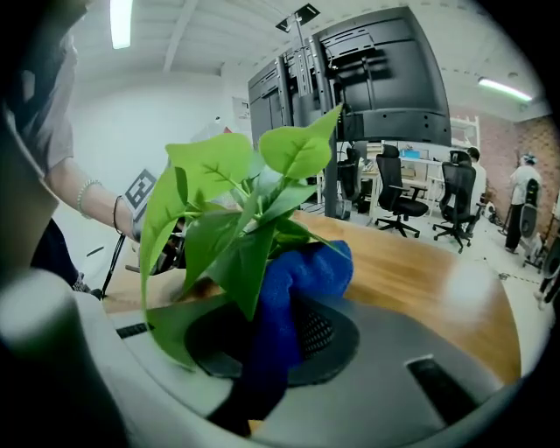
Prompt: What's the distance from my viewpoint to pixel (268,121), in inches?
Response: ~30.7 in

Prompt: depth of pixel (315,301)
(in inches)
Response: ~2.9 in

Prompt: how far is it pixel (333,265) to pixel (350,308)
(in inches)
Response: ~1.9 in

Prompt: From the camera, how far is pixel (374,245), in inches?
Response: ~9.2 in

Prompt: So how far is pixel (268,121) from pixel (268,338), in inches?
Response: ~41.5 in

